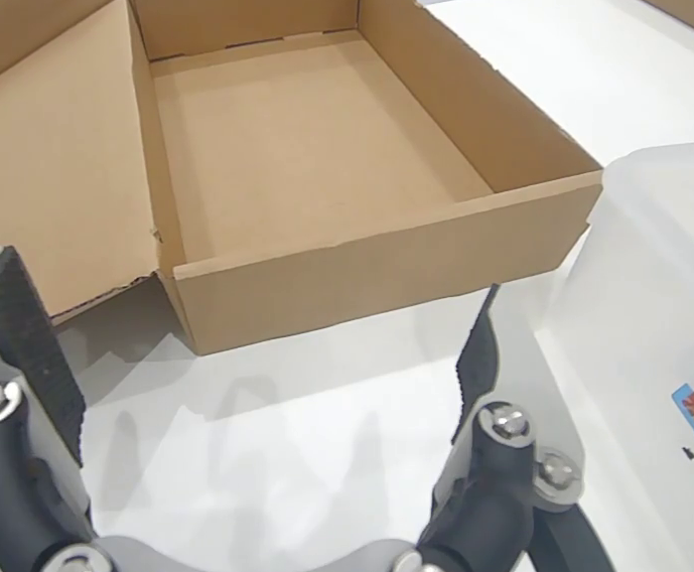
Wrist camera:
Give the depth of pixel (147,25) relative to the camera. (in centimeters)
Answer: about 38.8 cm
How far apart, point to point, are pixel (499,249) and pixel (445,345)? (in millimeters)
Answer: about 56 mm
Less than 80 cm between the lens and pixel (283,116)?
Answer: yes
